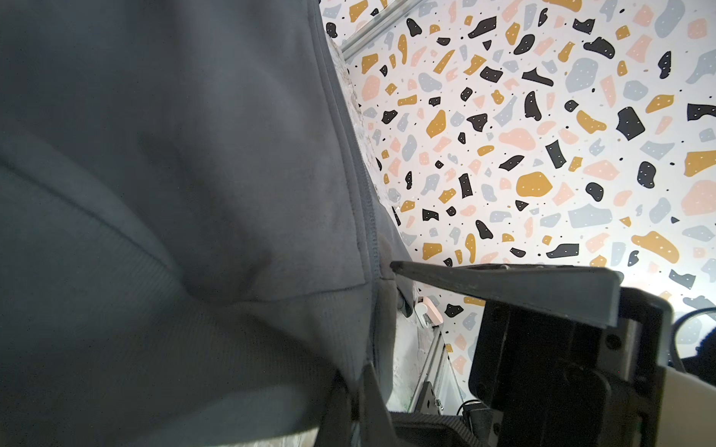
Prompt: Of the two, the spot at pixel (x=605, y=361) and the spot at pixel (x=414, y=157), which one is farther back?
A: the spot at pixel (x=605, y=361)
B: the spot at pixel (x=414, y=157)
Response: B

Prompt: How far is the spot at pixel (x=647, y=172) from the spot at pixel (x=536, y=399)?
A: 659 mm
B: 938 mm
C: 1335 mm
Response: A

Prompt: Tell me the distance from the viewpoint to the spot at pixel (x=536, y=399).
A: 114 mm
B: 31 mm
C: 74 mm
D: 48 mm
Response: A

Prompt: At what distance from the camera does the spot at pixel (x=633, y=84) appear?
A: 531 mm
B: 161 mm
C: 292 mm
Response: A

